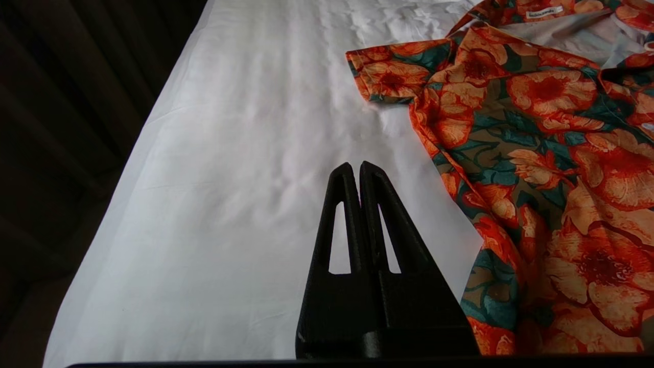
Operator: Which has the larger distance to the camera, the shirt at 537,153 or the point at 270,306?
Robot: My answer is the shirt at 537,153.
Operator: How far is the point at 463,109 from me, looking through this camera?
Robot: 44.1cm, roughly.
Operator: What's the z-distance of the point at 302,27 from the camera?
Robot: Somewhere near 65.7cm.
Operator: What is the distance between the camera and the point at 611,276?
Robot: Approximately 28.0cm.
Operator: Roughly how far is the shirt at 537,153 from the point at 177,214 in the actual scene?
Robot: roughly 38.8cm
